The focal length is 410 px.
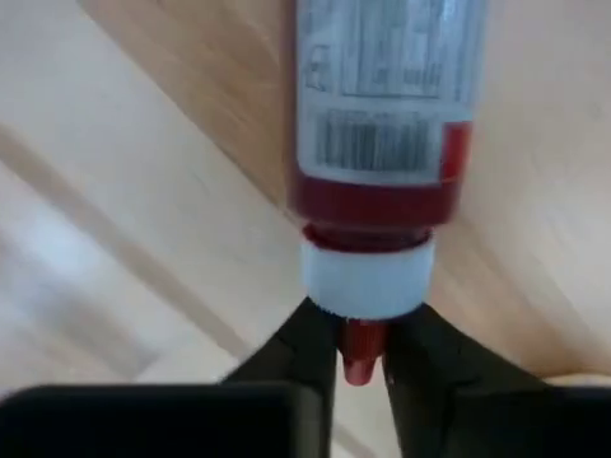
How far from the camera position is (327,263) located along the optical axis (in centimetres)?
8.3

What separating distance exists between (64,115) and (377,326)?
3.48 inches

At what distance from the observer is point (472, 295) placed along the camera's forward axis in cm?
11.7

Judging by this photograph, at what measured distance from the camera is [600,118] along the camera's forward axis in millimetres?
96

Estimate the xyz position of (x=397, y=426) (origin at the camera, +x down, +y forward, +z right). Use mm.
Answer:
(42, 86, 20)

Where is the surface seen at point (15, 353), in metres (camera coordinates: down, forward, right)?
(0.039, 0.131, -0.091)

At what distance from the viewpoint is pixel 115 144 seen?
0.103 meters

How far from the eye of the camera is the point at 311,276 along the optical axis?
3.47 inches

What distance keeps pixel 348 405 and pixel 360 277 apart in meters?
0.072

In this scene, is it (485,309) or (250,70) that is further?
(485,309)

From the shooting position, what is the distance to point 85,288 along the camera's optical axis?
4.75 inches

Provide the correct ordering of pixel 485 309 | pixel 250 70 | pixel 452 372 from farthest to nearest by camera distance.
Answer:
pixel 485 309, pixel 250 70, pixel 452 372

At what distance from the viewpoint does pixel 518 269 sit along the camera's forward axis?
0.113 m

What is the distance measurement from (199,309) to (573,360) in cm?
11.6

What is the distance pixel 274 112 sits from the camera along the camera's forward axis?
3.90 inches

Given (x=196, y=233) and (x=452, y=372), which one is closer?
(x=452, y=372)

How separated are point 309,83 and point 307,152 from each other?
0.040ft

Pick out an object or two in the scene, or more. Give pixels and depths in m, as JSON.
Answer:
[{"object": "white cap", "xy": [367, 272], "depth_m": 0.082}, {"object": "sauce bottle", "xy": [383, 127], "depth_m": 0.072}]
